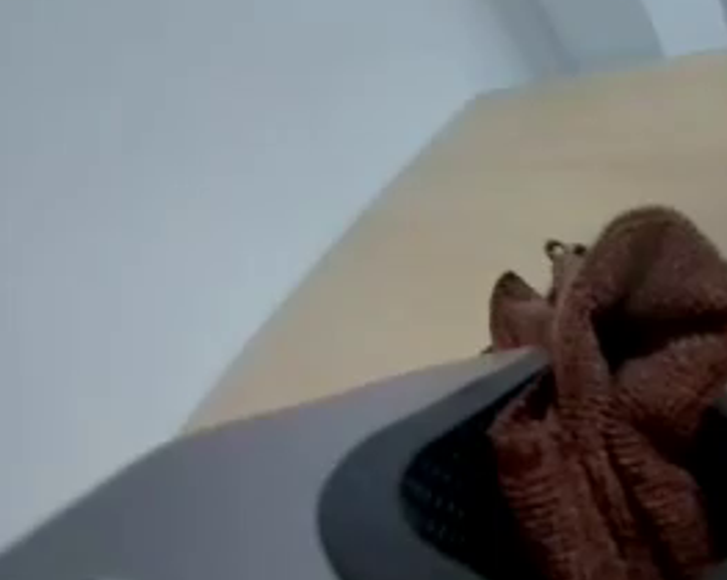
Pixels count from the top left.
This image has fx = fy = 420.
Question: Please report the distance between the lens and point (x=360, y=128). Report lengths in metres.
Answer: 0.629

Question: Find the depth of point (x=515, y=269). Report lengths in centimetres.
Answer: 33.5

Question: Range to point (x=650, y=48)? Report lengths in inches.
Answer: 23.9

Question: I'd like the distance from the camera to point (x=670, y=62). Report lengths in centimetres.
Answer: 34.1

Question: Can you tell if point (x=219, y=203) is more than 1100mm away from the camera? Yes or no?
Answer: no

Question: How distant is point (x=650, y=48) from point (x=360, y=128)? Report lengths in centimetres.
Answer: 61.8

